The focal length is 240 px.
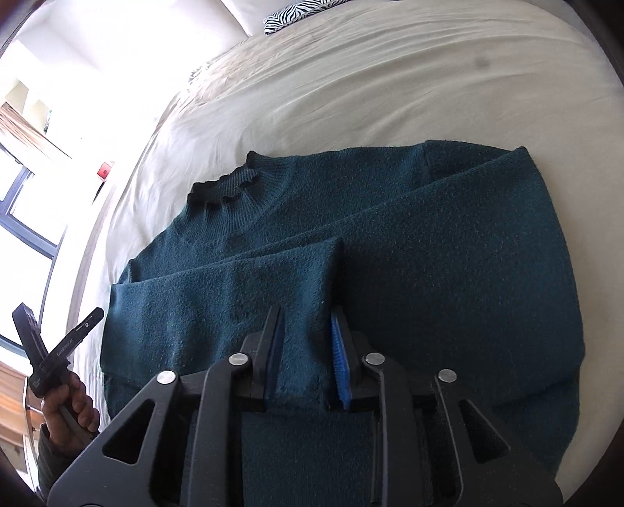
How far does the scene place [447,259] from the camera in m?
0.129

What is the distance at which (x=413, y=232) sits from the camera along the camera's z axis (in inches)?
5.60

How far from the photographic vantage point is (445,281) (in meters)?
0.125

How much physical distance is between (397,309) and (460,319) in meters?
0.038

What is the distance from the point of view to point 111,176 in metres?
1.480

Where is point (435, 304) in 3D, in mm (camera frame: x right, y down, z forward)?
(74, 30, 123)

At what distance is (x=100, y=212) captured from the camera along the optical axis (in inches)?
44.73

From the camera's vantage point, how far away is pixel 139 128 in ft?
5.075

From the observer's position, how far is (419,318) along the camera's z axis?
0.124m

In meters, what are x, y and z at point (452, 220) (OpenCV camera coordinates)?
(0.094, -0.020, 0.135)

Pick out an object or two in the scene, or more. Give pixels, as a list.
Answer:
- dark teal knitted sweater (390, 250)

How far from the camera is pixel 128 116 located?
1.422 m
